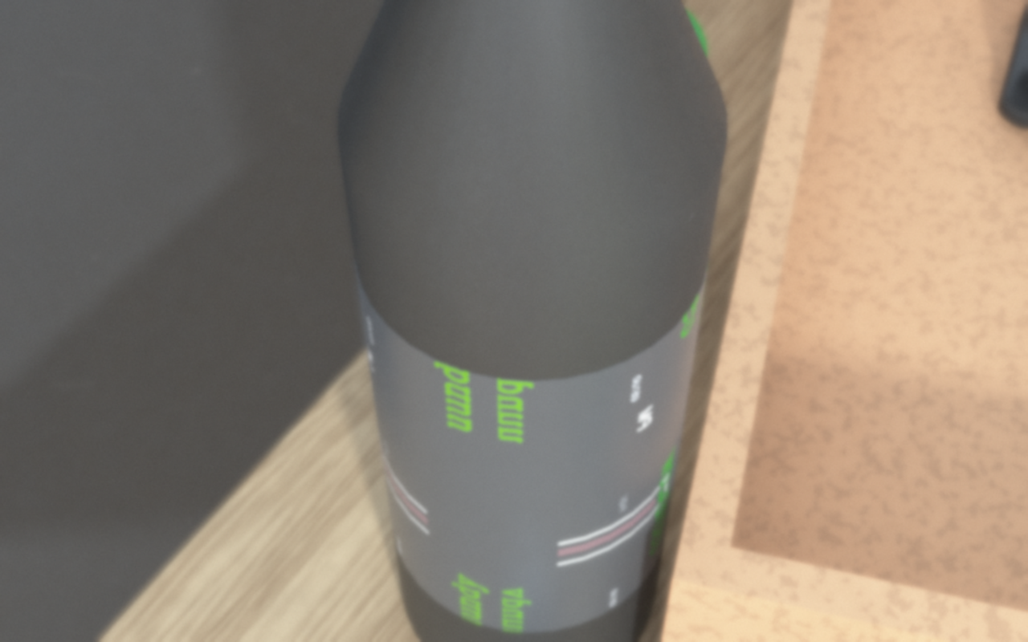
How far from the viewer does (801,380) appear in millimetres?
458

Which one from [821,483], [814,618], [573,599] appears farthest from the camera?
[821,483]

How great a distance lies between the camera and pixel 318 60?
2.375ft

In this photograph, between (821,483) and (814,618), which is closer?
(814,618)

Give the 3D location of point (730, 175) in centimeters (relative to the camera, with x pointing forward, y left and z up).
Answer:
(52.3, -8.0, 5.4)

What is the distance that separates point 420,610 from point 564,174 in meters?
0.181

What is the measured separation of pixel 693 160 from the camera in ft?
0.846

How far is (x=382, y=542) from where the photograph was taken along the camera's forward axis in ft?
1.403

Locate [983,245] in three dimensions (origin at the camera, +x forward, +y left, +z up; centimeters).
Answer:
(49.4, -16.4, 2.6)

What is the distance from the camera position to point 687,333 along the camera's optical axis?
0.976 ft

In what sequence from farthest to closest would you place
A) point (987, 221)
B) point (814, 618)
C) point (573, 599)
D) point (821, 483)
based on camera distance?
point (987, 221) > point (821, 483) > point (573, 599) > point (814, 618)

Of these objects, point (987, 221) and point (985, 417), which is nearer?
point (985, 417)

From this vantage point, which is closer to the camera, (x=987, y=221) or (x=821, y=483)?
(x=821, y=483)

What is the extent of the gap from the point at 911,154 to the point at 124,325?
376mm

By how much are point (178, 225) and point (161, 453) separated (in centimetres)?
14.5

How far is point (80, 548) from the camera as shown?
73.6 cm

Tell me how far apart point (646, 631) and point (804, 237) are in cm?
16.1

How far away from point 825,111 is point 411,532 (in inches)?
10.55

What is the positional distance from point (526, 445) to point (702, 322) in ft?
0.637

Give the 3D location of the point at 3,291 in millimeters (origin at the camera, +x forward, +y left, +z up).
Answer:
(597, 215, 12)

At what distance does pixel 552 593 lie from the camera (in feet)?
1.148

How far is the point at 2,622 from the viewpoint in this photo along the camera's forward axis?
2.313ft

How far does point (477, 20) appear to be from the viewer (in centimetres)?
23.3
